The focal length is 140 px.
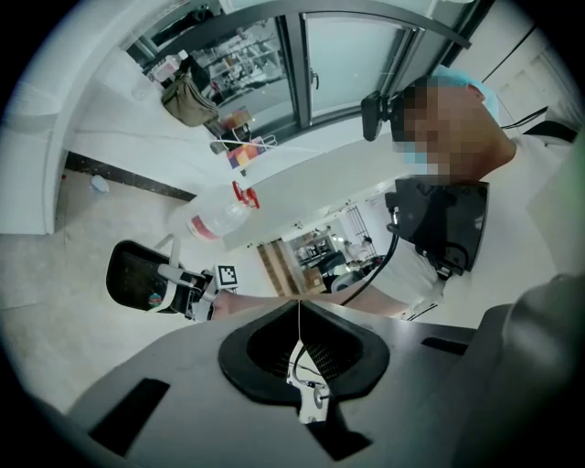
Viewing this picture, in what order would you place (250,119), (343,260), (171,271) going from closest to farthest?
(171,271) < (250,119) < (343,260)

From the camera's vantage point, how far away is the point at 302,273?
89.42 inches

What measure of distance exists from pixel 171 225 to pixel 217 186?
0.348 m

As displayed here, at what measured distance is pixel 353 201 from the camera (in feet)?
3.811

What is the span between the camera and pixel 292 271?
6.567 feet

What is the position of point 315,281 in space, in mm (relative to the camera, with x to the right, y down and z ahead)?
(355, 811, 2242)

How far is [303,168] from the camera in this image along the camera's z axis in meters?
1.061

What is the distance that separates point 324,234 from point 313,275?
0.974m

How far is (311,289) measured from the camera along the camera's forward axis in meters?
2.208

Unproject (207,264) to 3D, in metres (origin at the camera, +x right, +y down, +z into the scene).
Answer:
(-0.592, 0.216, 0.840)

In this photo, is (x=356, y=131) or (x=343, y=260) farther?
(x=343, y=260)

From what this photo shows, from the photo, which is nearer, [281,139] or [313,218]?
[281,139]

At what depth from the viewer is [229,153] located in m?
0.862

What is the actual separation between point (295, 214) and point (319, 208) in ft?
0.614

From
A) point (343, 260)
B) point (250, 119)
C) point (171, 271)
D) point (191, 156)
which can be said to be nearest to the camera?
point (171, 271)

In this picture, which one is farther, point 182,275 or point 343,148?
point 343,148

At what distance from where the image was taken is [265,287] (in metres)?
1.422

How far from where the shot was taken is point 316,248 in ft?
9.554

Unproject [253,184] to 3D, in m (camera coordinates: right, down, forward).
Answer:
(-0.345, -0.411, 1.095)

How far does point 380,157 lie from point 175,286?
1486 millimetres

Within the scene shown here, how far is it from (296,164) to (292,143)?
213 millimetres

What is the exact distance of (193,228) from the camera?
60.6 centimetres

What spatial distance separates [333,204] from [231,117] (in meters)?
1.119
